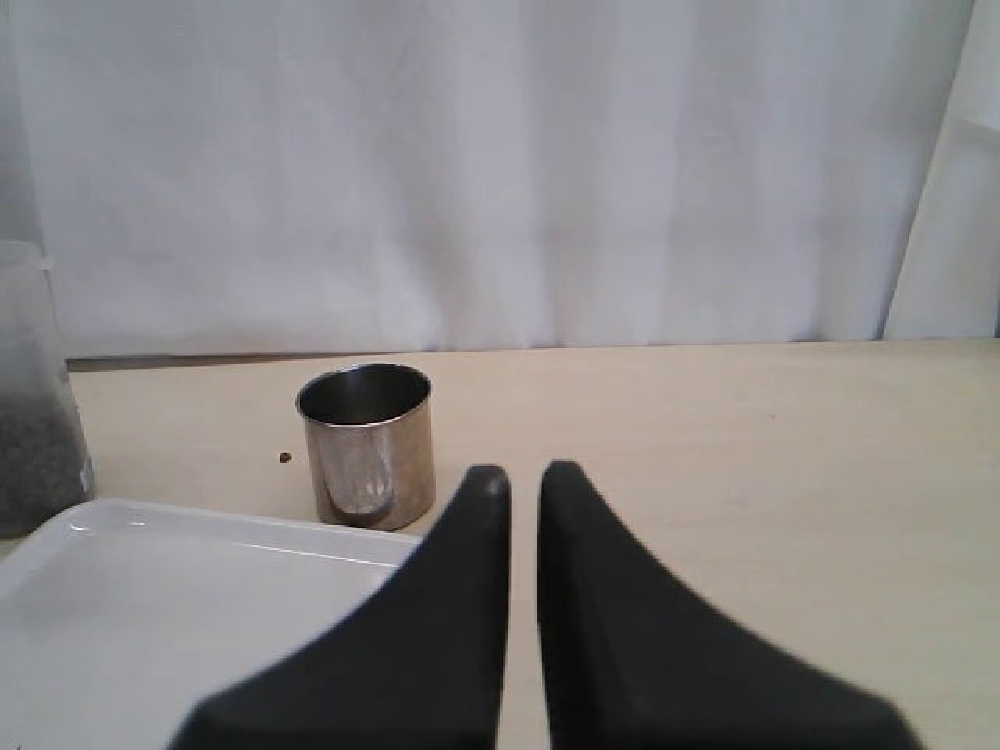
Judging by the image, how wide do you think the steel mug is? Use centimeters. Return JSON. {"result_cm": 7.4}
Whats the length of the steel mug
Use centimeters. Return JSON. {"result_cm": 10.9}
The tray and the steel mug: which one is nearer to the camera? Return JSON. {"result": "tray"}
